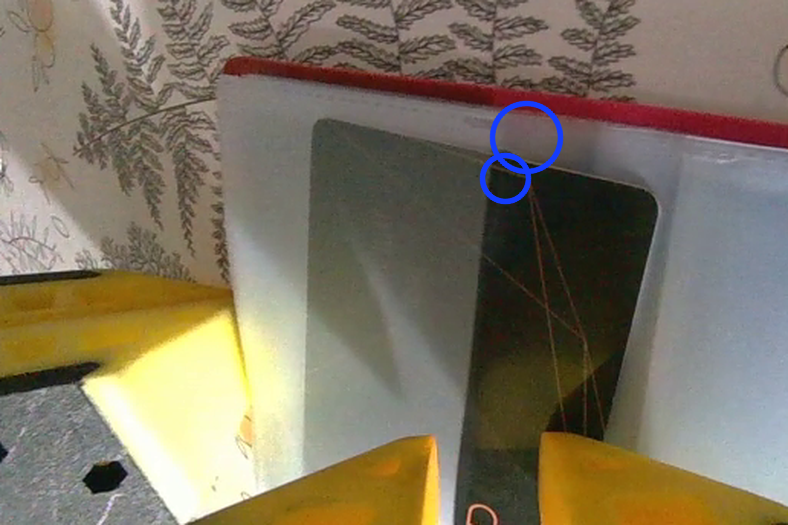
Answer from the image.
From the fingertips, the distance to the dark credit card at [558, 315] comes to 3 cm.
